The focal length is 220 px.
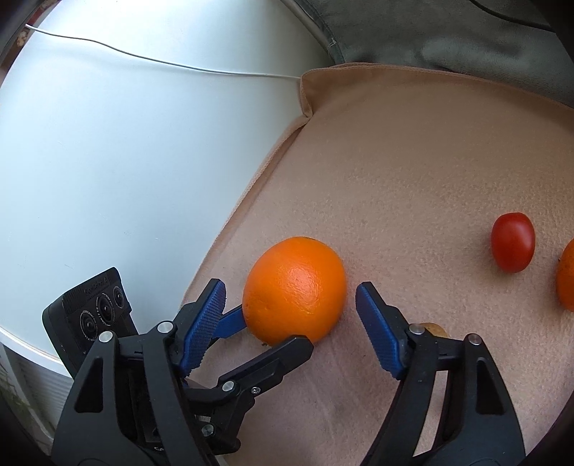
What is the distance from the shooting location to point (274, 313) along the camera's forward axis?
115mm

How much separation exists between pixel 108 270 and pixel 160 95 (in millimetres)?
165

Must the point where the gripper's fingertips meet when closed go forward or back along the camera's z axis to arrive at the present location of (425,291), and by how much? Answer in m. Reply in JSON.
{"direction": "back", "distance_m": 0.020}

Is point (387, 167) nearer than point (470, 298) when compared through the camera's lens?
No

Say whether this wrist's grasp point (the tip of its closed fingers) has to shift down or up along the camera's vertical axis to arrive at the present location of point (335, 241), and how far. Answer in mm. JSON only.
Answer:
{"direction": "up", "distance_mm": 25}

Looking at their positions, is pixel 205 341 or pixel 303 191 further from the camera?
pixel 303 191

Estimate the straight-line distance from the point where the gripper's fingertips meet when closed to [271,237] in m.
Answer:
0.088

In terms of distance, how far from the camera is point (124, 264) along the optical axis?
19.6 centimetres

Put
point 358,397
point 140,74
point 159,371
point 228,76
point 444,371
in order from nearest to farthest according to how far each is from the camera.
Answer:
1. point 159,371
2. point 444,371
3. point 358,397
4. point 140,74
5. point 228,76

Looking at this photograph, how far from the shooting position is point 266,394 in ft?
0.450

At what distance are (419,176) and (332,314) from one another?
11.5 cm

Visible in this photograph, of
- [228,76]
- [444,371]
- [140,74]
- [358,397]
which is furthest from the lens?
[228,76]

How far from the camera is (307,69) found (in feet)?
0.770

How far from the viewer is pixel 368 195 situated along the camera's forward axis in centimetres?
16.3

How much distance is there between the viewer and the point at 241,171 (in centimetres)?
25.0

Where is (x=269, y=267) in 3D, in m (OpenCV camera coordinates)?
(-0.011, 0.024, 0.126)

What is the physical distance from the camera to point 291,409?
4.73 inches

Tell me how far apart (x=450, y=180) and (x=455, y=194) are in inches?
0.45

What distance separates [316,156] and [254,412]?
0.248 m

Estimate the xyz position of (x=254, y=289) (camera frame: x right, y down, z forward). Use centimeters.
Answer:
(-2.0, 3.7, 12.5)

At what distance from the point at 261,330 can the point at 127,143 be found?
201 mm

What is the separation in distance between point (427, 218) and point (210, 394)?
6.43 inches

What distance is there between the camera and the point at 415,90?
163 mm

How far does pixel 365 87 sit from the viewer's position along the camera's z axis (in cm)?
20.2

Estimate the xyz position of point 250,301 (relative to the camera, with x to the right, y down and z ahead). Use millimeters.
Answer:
(-23, 44, 124)

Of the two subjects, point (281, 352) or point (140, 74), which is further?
point (140, 74)

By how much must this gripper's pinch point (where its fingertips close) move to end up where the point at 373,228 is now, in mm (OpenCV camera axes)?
(59, -35, 20)
